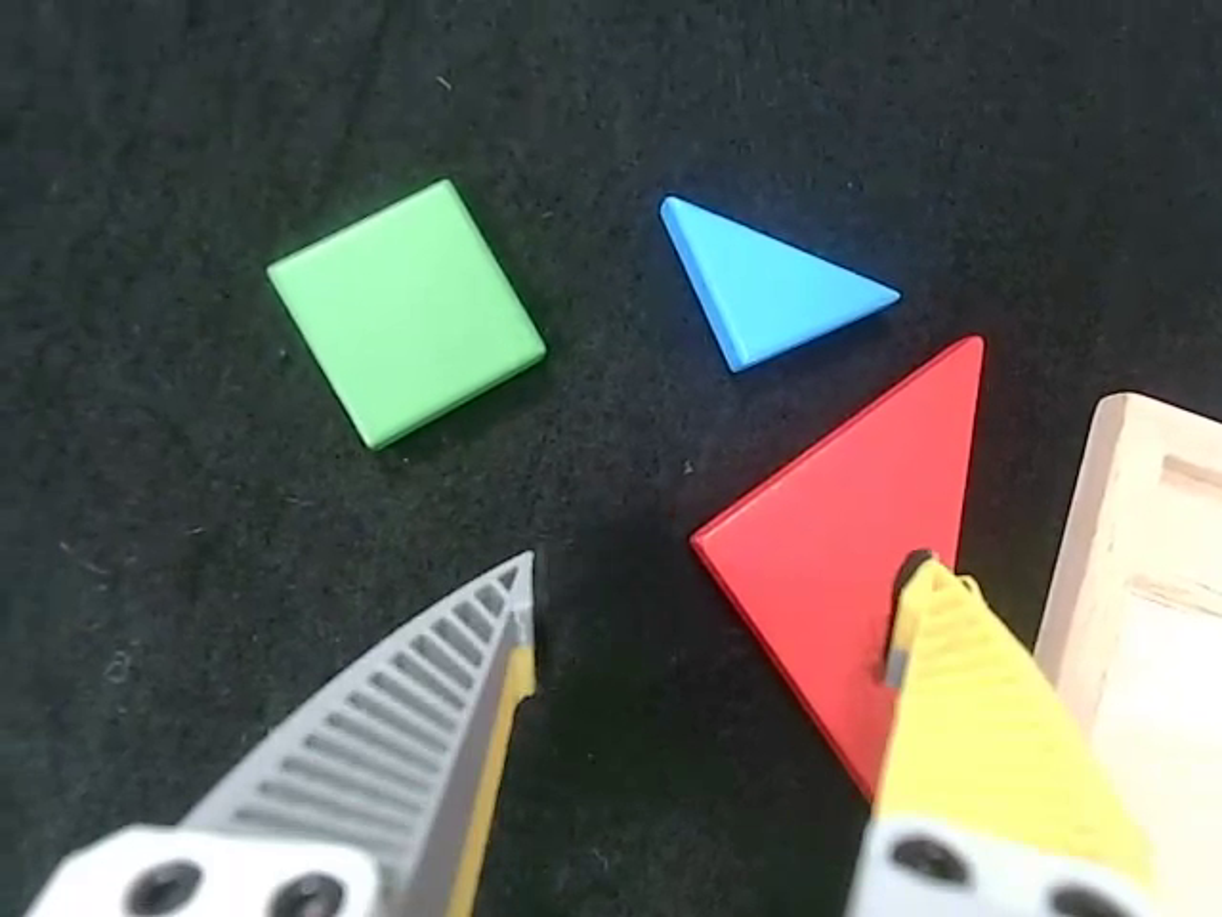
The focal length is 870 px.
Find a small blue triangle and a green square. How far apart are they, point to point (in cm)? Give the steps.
Small blue triangle: pixel (774, 297), depth ≈ 15.9 cm
Green square: pixel (405, 306), depth ≈ 14.9 cm
Offset across the image ≈ 6.5 cm
Depth offset = 15.9 - 14.9 = 1.0 cm
Total distance = √(offset across the image² + depth offset²) = √(6.5² + 1.0²) = 6.6 cm
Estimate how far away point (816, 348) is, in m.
0.17
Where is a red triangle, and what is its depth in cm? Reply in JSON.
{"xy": [808, 553], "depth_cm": 15.4}
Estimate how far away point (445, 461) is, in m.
0.16
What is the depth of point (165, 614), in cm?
14.8
